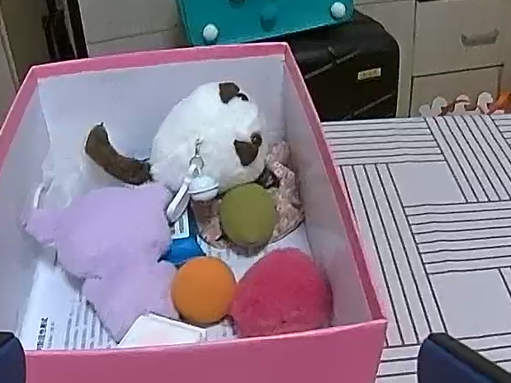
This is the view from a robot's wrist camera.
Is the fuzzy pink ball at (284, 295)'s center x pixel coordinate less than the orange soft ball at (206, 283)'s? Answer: no
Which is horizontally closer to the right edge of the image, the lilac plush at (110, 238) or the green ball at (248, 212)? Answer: the green ball
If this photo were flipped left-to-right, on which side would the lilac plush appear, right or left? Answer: right
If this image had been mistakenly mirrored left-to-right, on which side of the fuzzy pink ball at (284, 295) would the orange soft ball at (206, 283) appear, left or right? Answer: right
